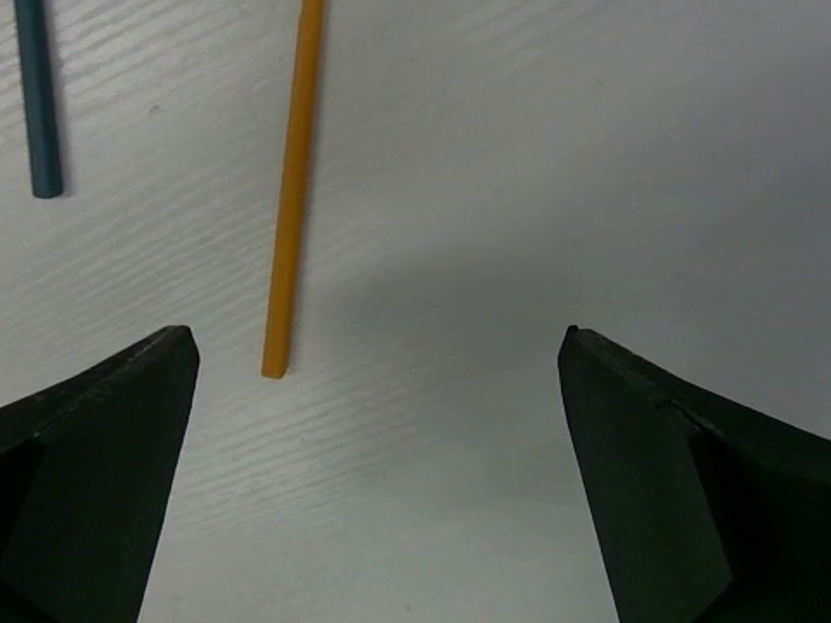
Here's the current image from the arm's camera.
[request] Asked which side of the dark blue stick @ (25, 26) the orange stick @ (302, 113) is on, which answer would be a lie, left or right? Format: JSON
[reply] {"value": "left"}
[request] With the least rotation, the arm should get the dark blue stick @ (25, 26) off the edge of the image. Should the camera yaw left or right? Format: JSON
[reply] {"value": "right"}
